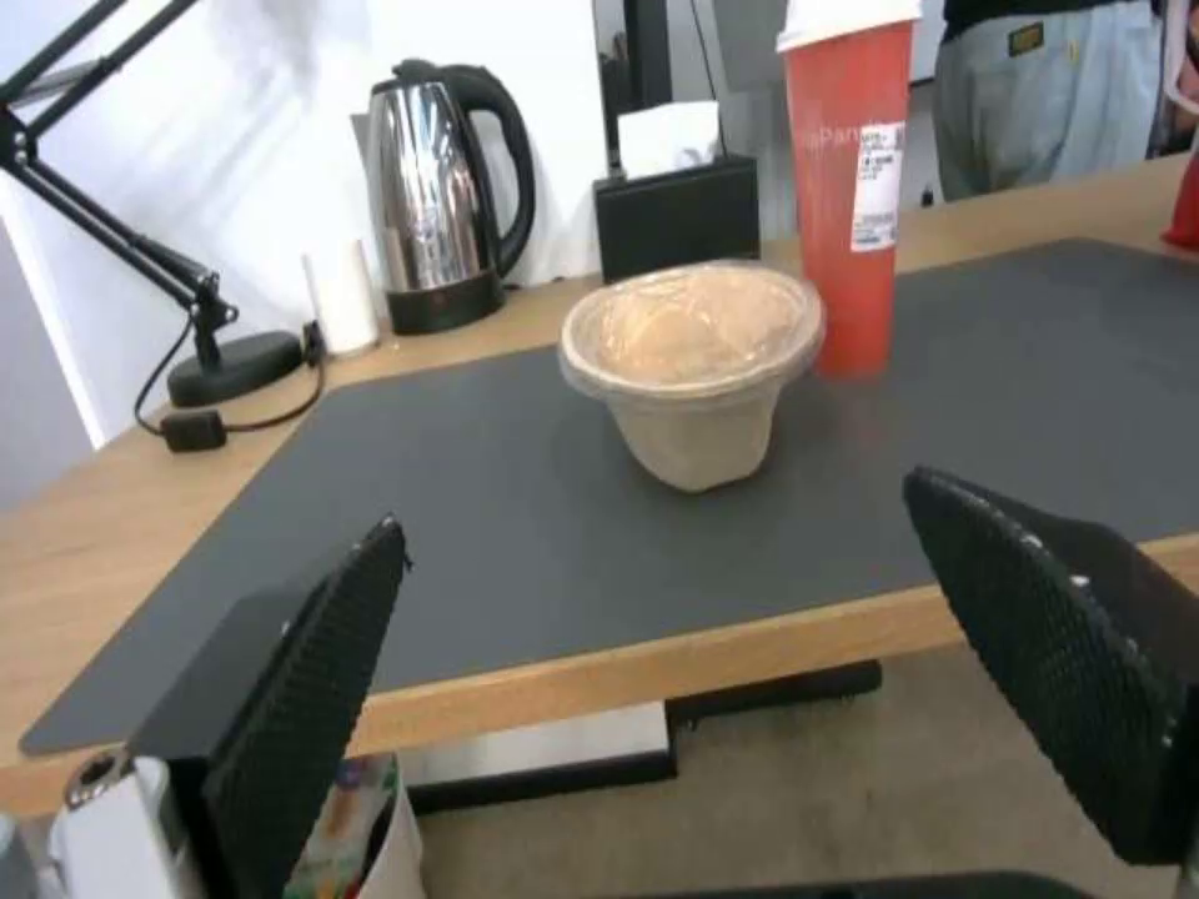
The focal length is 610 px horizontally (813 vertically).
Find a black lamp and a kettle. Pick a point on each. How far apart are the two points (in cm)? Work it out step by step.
Black lamp: pixel (222, 372), depth ≈ 68.5 cm
Kettle: pixel (447, 257), depth ≈ 74.0 cm
Offset in the image plane ≈ 26.3 cm
Depth offset = 74.0 - 68.5 = 5.5 cm
Straight-line distance = sqrt(offset in the image plane^2 + depth offset^2) = sqrt(26.3^2 + 5.5^2) = 26.9 cm
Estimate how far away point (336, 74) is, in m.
0.808
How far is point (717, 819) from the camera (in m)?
1.143
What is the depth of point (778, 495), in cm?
33.9
